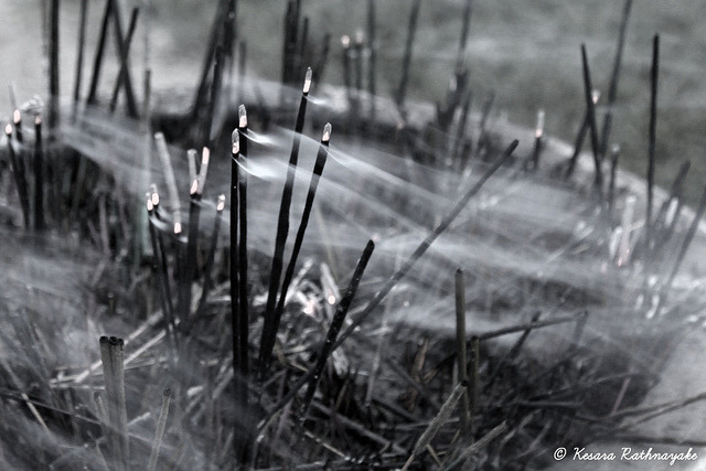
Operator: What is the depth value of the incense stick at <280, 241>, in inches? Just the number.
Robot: 22
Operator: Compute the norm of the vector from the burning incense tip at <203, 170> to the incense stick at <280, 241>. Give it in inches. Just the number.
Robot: 2
